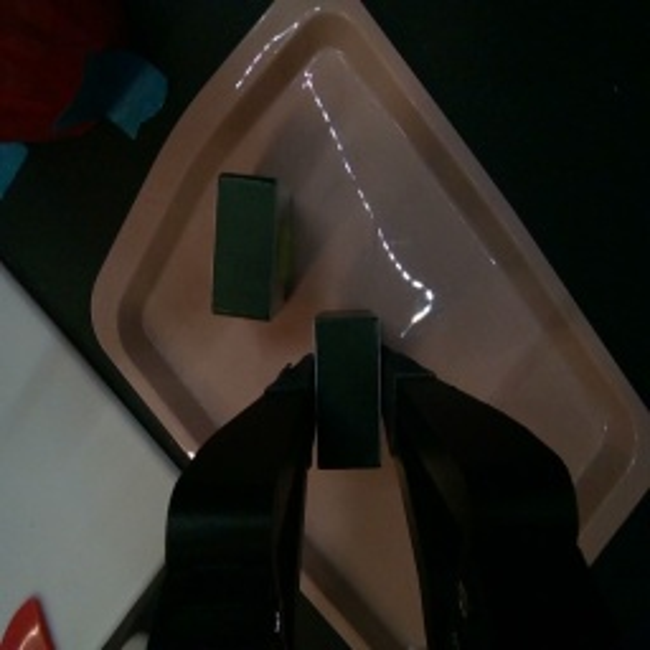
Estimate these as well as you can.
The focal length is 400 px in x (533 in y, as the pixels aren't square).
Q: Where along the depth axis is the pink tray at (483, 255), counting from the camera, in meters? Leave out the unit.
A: 0.166
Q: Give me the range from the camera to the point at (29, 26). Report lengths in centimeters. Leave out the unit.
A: 11.1
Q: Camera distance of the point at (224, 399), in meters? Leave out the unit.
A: 0.177
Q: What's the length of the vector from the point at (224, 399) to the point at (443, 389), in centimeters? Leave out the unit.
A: 10.5
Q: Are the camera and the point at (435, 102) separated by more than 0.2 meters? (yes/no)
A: No.
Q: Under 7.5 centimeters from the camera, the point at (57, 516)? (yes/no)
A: No.
